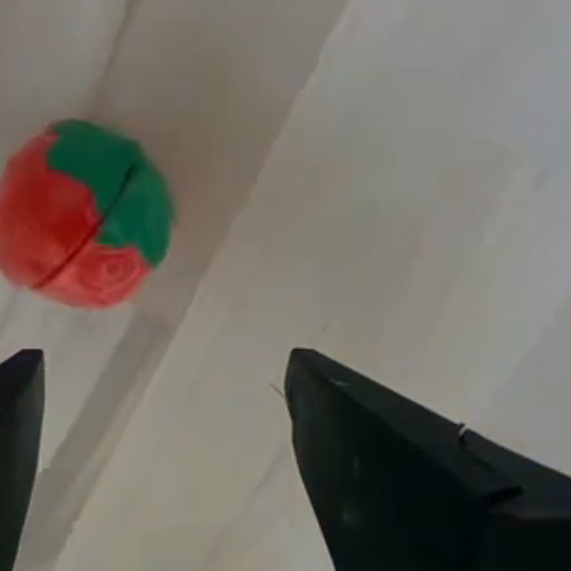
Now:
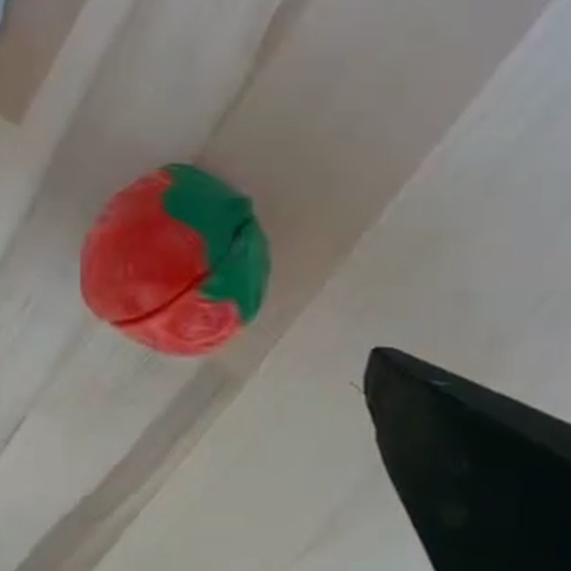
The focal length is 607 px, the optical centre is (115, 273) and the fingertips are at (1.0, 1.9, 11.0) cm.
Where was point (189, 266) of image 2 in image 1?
[82, 217]
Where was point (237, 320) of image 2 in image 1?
[144, 262]
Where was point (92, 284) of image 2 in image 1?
out of view
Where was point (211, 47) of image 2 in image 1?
[80, 4]
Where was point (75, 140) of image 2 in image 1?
out of view
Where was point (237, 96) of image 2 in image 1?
[115, 44]
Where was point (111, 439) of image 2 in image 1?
[63, 404]
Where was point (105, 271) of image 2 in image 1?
[6, 237]
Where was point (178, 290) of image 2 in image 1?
[77, 242]
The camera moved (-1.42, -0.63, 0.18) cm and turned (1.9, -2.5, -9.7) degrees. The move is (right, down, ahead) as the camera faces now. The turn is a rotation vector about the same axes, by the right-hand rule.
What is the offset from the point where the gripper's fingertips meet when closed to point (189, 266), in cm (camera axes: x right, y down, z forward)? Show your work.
Same point in image 1: (82, 217)
Lens distortion: small
Corrected for the turn = (82, 217) rotated by (-1.9, 2.5, 9.7) degrees = (117, 235)
Shift in x = 117 - 189 = -72 px
Pixels from centre = 117 - 115 = 2 px
Depth = (focal length * move right - pixels from centre * move ahead) / shift = (607 * (-1.42) - 2 * 0.18) / (-72) = (-861.94 - 0.36) / (-72) = -862.3 / (-72) = 12.0 cm
Right of the camera = (x - centre x) * depth / focal length = (189 - 115) * 12.0 / 607 = 1.5 cm
Down from the camera = (y - centre y) * depth / focal length = (266 - 273) * 12.0 / 607 = -0.1 cm
Offset = (right, down, depth) - fingertips = (1.5, -0.1, 12.0) - (1.0, 1.9, 11.0) = (0.5, -2.0, 1.0) cm
Would the fingertips close on that exact spot? no
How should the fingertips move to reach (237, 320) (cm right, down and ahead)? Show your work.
Same point in image 1: (144, 262)
Lens distortion: small
Corrected for the turn = (144, 262) rotated by (-1.9, 2.5, 9.7) degrees = (170, 289)
Shift in x = 170 - 237 = -67 px
Pixels from centre = 170 - 115 = 55 px
Depth = (focal length * move right - pixels from centre * move ahead) / shift = (607 * (-1.42) - 55 * 0.18) / (-67) = (-861.94 - 9.9) / (-67) = -871.84 / (-67) = 13.0 cm
Right of the camera = (x - centre x) * depth / focal length = (237 - 115) * 13.0 / 607 = 2.6 cm
Down from the camera = (y - centre y) * depth / focal length = (320 - 273) * 13.0 / 607 = 1.0 cm
Offset = (right, down, depth) - fingertips = (2.6, 1.0, 13.0) - (1.0, 1.9, 11.0) = (1.6, -0.9, 2.0) cm
Would the fingertips close on that exact spot? no
